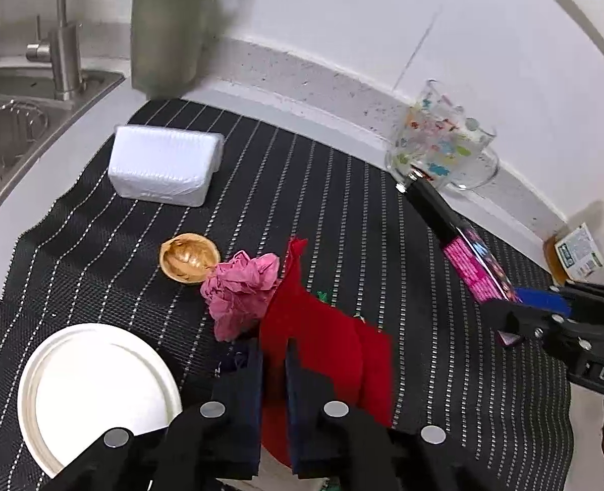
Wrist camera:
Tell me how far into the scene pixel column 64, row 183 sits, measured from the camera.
7.7 inches
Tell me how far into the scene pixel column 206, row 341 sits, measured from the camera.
6.6 inches
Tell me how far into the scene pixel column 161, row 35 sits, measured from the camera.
8.8 inches
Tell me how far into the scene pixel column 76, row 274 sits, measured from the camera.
6.0 inches
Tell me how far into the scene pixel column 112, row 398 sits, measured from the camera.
4.9 inches
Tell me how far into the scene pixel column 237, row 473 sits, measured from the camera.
2.3 inches
